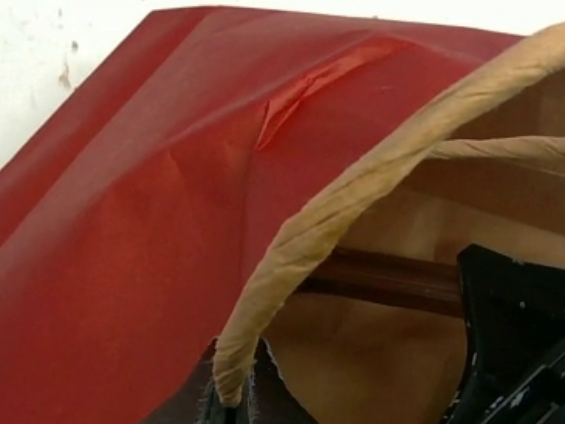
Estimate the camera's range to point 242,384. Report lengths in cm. Depth: 10.5 centimetres.
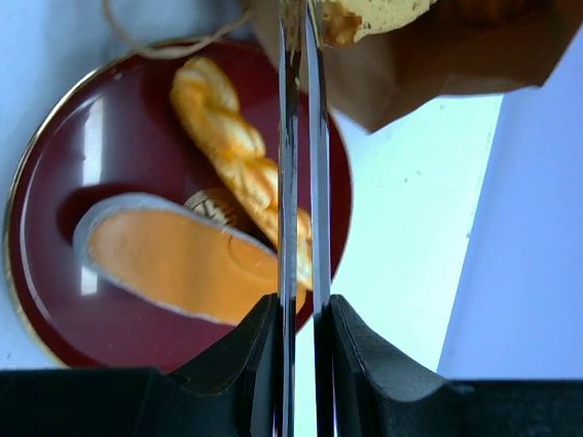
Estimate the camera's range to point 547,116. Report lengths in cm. Depth: 59.3 centimetres.
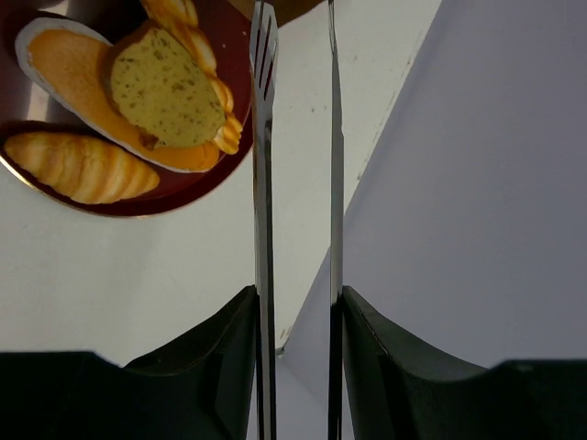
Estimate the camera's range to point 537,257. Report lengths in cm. Depth: 54.1 centimetres.
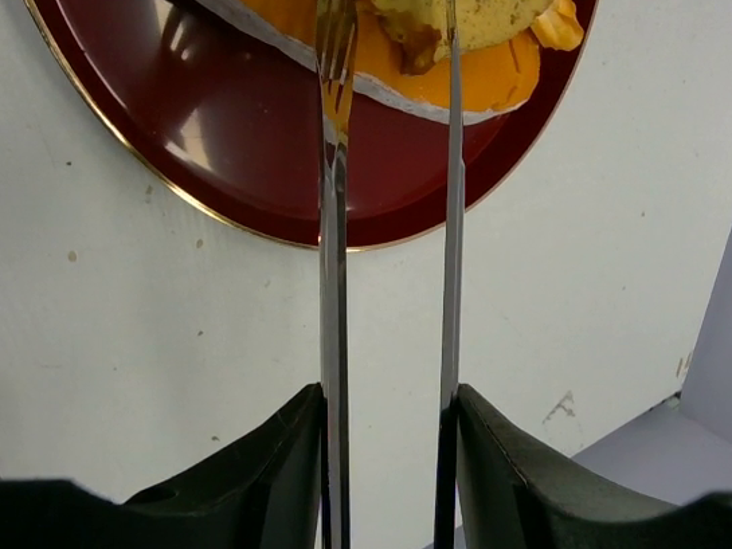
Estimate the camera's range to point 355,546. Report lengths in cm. Depth: 42.7 centimetres.
